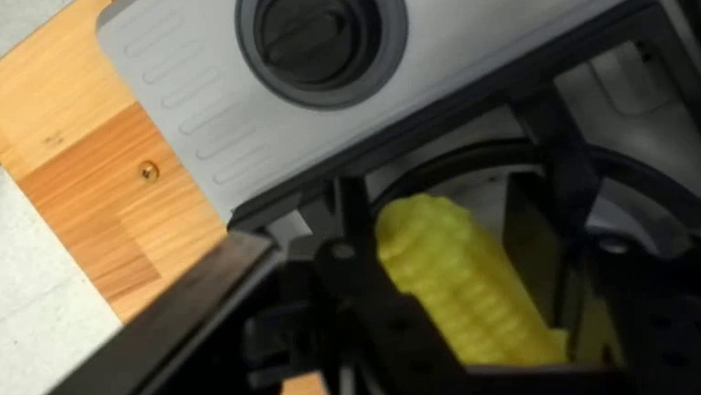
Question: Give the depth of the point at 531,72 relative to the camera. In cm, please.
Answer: 16.9 centimetres or so.

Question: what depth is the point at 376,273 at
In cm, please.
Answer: The point at 376,273 sits about 11.8 centimetres away.

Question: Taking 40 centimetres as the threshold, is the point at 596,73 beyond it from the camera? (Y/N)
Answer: N

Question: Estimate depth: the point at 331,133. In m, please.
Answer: Close to 0.199 metres.

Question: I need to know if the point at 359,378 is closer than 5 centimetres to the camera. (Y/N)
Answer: N

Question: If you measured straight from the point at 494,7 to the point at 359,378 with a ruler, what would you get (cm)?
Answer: Around 11.2 centimetres.

